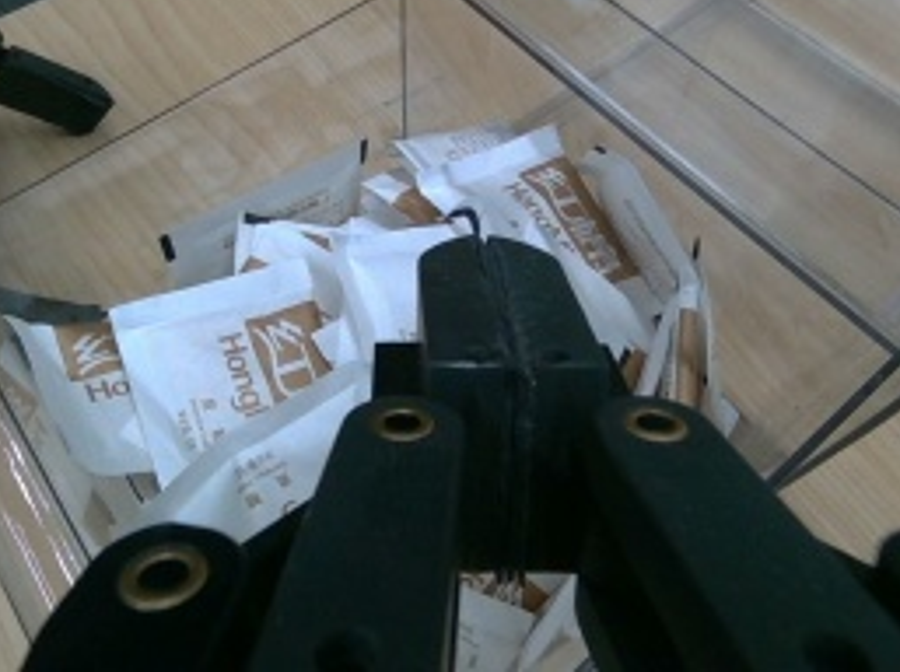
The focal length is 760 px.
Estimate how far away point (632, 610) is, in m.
0.067
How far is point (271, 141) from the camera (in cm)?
20.8
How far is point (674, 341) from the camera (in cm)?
17.8
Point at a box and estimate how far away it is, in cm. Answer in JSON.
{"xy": [831, 26], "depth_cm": 32.2}
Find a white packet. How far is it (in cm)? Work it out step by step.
Pixel: (218, 348)
Endpoints: (137, 397), (312, 347)
Span in the image = √((312 − 137)² + (397 − 347)²) = 182 px
Physical span ≈ 4.2 cm
Depth = focal length × physical span / span in the image = 760 × 4.2 / 182 = 17.5 cm
